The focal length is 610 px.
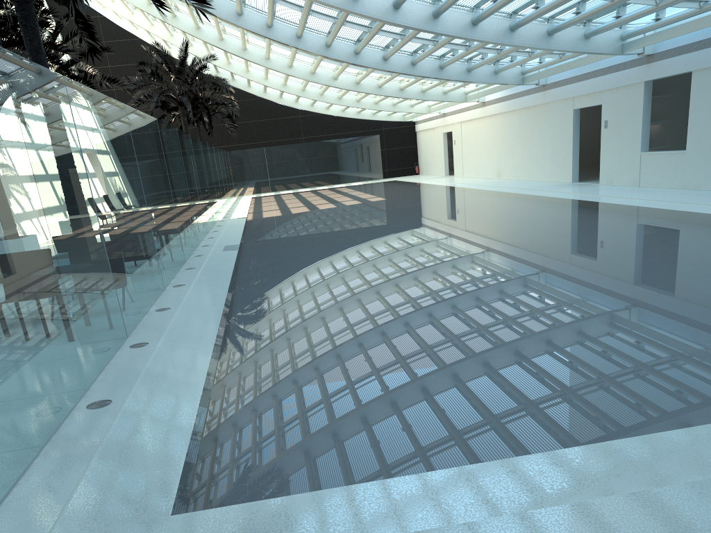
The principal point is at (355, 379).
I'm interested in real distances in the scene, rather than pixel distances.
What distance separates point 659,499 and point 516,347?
2.51m

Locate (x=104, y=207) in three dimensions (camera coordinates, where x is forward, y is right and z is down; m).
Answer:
(6.60, -2.74, -1.87)

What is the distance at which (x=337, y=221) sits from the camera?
1684 centimetres

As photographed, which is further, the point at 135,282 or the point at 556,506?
the point at 135,282

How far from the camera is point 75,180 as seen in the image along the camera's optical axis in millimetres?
5711

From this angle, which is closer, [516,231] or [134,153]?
[134,153]

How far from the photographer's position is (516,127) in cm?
2385

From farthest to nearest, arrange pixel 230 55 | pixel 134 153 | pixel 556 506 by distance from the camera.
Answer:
pixel 230 55
pixel 134 153
pixel 556 506

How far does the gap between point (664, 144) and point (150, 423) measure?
18.6 m

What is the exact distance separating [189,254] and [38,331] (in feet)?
29.1

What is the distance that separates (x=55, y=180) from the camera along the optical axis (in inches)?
204

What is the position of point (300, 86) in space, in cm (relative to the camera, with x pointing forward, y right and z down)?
(3073, -277, -1487)

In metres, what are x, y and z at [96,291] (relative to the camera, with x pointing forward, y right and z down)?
(5.84, -2.50, -0.85)

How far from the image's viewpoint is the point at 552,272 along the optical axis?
7.80 meters

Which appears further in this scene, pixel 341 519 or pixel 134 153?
pixel 134 153

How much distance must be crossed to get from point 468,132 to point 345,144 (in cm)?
1006

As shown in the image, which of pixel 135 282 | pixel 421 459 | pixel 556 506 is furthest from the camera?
pixel 135 282

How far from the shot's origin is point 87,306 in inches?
217

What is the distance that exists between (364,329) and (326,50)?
16.7 m

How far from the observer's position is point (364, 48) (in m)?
19.6

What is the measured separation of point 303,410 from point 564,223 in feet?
30.6

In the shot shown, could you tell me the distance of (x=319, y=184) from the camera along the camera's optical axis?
37493 millimetres

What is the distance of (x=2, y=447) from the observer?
11.7 ft
